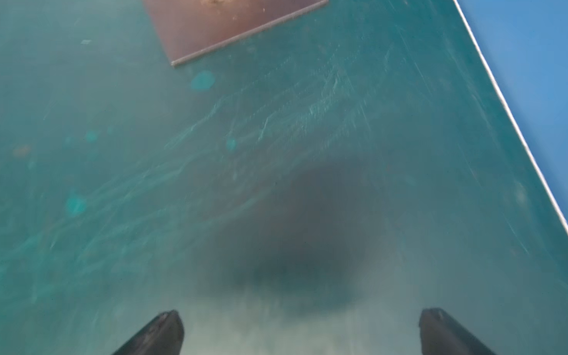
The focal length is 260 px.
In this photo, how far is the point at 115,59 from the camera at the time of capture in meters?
0.21

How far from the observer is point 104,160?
0.616ft

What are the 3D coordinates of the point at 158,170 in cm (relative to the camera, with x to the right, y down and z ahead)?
(-8.9, -0.5, 18.8)

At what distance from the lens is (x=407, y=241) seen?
0.18 metres

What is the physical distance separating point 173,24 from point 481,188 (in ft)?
0.91

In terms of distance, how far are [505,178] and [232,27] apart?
252 millimetres

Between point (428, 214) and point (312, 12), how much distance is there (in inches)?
7.40

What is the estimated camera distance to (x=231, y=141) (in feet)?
0.65

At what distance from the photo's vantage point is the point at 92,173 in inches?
7.28

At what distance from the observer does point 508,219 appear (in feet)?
0.62

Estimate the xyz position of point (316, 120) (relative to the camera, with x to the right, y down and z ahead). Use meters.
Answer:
(0.026, -0.042, 0.205)

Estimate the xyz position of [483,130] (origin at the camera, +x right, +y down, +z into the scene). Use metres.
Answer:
(0.167, -0.036, 0.210)

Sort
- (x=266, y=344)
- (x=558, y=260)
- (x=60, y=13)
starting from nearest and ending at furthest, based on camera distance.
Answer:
1. (x=266, y=344)
2. (x=558, y=260)
3. (x=60, y=13)

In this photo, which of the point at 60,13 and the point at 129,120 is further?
the point at 60,13

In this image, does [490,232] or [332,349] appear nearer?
[332,349]

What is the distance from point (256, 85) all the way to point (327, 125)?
64 mm

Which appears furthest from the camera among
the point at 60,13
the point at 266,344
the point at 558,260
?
the point at 60,13

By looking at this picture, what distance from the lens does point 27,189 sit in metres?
0.18

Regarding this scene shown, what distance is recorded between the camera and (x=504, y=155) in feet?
0.67

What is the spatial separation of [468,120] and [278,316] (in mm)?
209

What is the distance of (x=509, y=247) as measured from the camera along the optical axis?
0.603 feet

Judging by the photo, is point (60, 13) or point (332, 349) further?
point (60, 13)

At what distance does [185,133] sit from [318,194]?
0.353 ft
